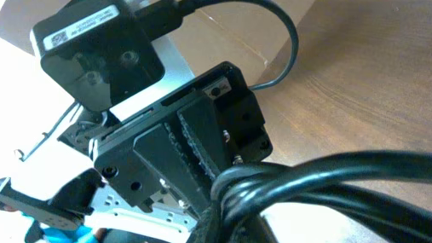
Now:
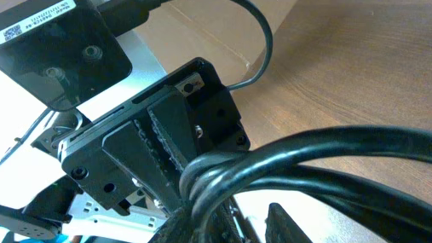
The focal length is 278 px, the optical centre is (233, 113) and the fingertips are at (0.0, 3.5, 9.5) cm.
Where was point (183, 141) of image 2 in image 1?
[213, 147]
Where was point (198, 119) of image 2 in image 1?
[224, 123]
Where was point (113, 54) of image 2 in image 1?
[148, 59]
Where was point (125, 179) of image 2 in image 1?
[152, 179]
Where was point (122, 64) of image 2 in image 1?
[155, 68]
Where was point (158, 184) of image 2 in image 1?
[186, 187]
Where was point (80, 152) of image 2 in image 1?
[112, 151]
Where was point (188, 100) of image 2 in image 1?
[216, 104]
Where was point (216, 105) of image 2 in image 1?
[242, 109]
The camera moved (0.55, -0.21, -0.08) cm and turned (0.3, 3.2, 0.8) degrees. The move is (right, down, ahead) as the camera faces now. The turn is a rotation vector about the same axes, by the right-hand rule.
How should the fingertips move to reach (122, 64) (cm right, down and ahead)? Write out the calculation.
Match in image 1: (155, 68)
Lens distortion: too large to triangulate
Depth by eye ≈ 13.3 cm
Right of the camera = (x - centre x) * depth / focal length = (122 - 233) * 13.3 / 278 = -5.3 cm
Down from the camera = (y - centre y) * depth / focal length = (64 - 113) * 13.3 / 278 = -2.3 cm
Offset = (right, down, depth) - fingertips = (-5.3, -2.3, 13.3) - (0.0, 3.5, 9.5) = (-5.3, -5.8, 3.8) cm
Between the fingers? no
